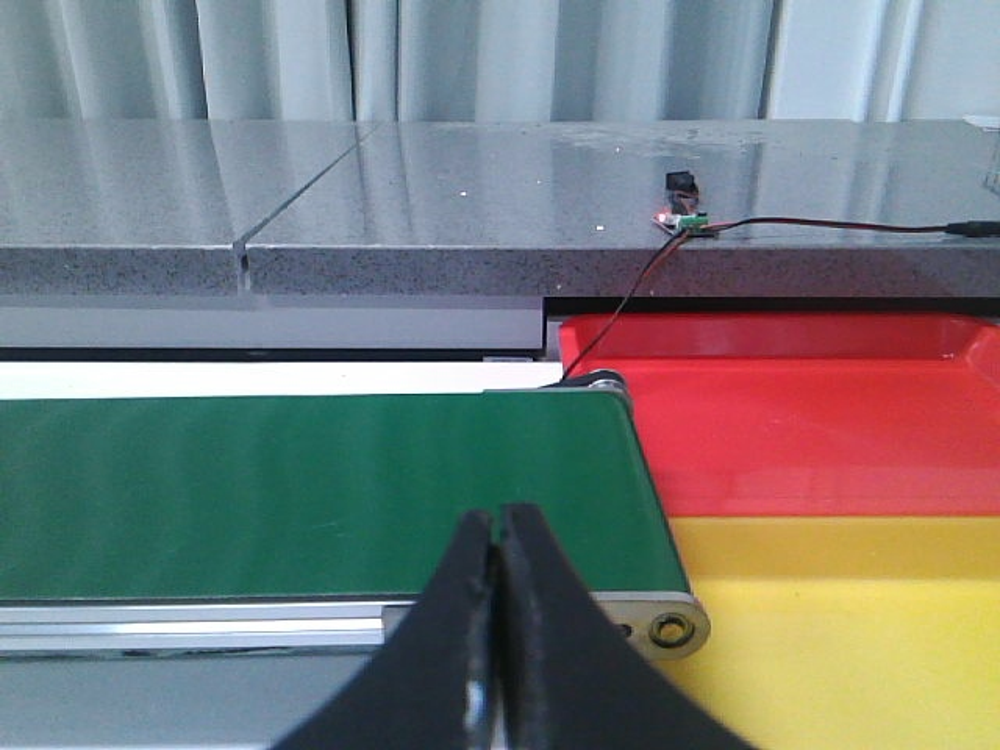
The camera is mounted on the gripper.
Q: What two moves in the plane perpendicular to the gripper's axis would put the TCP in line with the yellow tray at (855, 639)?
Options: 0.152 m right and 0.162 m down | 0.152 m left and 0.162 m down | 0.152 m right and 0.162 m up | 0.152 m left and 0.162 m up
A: 0.152 m right and 0.162 m down
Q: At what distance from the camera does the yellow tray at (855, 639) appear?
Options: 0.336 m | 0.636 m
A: 0.336 m
